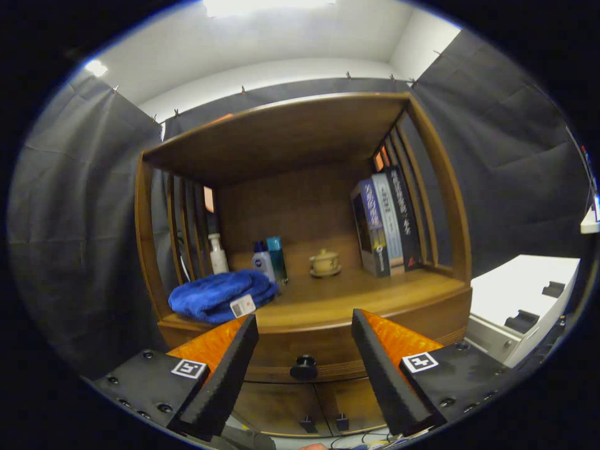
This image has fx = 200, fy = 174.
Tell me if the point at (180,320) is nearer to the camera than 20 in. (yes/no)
yes
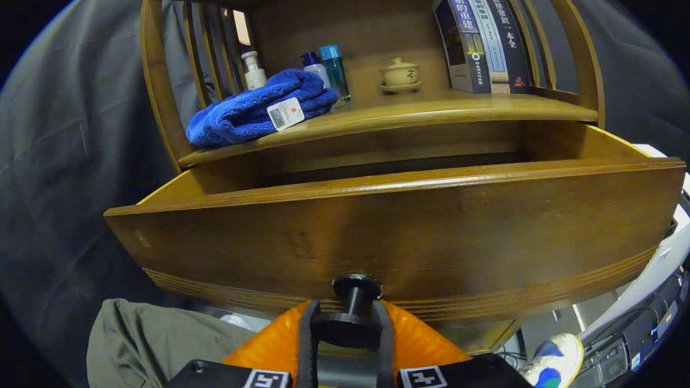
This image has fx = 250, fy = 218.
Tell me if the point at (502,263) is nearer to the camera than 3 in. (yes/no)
no
